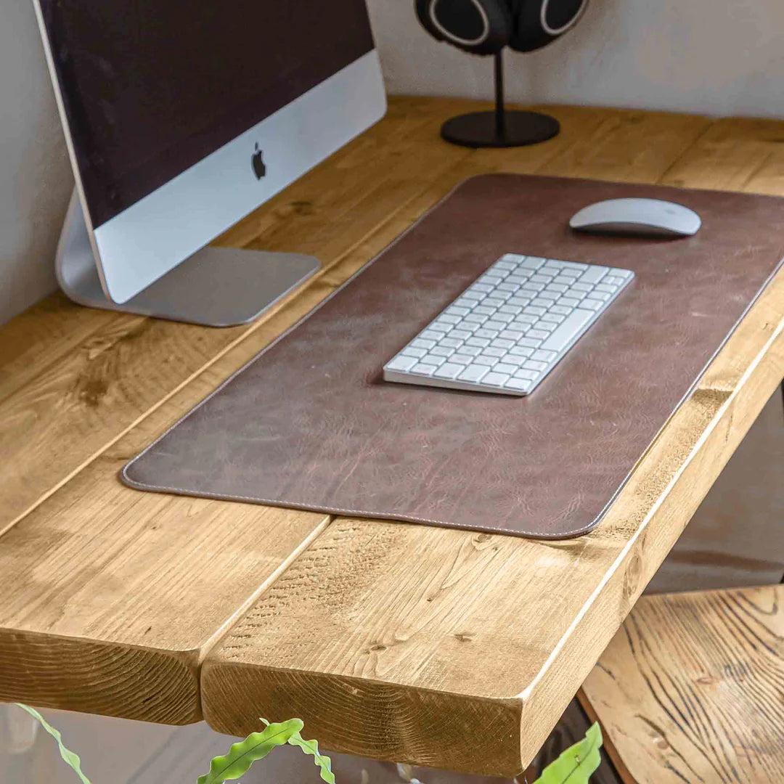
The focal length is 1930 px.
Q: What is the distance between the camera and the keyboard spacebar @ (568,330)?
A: ~144 centimetres
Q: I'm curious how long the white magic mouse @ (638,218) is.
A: ~11 centimetres
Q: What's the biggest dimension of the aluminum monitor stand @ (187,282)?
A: ~21 centimetres
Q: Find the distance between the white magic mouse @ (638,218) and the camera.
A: ~161 centimetres
